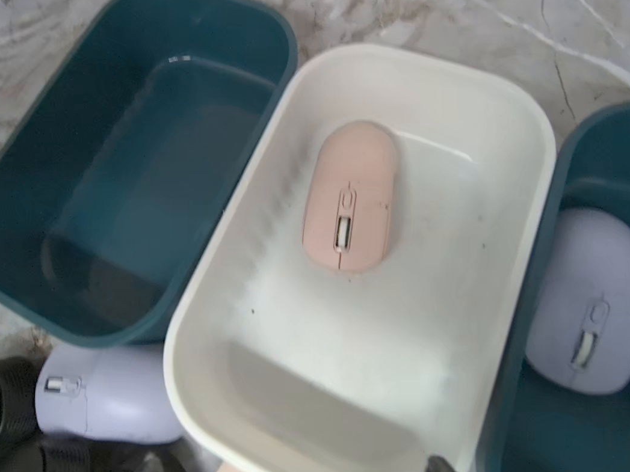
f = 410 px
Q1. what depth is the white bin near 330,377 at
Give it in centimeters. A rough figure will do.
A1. 26 centimeters, roughly.

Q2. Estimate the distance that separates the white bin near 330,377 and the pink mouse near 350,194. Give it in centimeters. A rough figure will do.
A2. That's roughly 11 centimeters.

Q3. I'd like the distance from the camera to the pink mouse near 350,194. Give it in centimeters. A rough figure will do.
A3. 26 centimeters, roughly.

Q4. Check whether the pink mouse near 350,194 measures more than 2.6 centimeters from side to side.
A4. Yep

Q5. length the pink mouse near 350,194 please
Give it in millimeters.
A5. I'd guess 101 millimeters.

